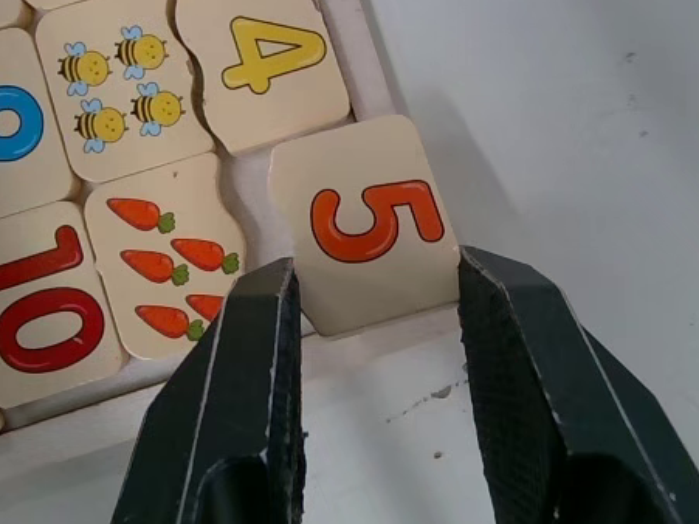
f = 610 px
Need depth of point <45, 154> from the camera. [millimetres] Estimated at 114 mm.
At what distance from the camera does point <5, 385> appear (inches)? About 4.5 in from the camera.
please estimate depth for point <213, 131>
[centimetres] It's about 11.7 cm away.
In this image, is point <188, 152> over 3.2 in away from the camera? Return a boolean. True
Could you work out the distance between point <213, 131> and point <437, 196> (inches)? I get 1.8 in.
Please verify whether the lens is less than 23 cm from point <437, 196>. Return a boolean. True
